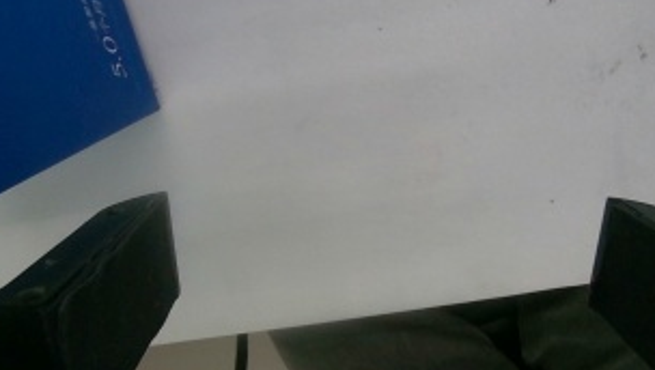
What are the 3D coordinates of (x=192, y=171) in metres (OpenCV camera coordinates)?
(-0.069, -0.007, 0.240)

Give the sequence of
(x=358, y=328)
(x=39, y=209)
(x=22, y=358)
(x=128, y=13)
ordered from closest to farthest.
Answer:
(x=22, y=358) → (x=128, y=13) → (x=39, y=209) → (x=358, y=328)

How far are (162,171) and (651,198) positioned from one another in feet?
0.830

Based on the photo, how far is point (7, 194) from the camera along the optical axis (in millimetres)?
246

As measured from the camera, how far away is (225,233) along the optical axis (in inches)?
9.89

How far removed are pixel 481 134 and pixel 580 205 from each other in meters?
0.068

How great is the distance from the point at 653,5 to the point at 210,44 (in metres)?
0.202

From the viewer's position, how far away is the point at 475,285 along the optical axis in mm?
259

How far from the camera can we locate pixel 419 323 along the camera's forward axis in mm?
361

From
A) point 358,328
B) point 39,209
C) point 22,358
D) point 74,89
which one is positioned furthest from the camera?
point 358,328

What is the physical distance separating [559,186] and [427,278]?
0.276 ft

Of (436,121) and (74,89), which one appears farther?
(436,121)

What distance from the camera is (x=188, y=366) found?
1054 millimetres

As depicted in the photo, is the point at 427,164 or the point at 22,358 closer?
the point at 22,358

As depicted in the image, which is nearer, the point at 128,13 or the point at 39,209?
the point at 128,13

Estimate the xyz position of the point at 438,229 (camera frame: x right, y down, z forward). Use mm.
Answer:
(59, 23, 247)

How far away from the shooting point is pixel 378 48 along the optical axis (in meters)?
0.216

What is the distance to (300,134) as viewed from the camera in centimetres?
23.2

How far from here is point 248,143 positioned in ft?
0.767

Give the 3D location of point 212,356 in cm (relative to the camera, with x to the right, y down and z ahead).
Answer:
(-25.6, 38.1, 104.1)

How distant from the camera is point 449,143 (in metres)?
0.231

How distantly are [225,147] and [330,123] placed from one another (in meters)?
0.054

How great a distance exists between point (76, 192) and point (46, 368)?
207 mm
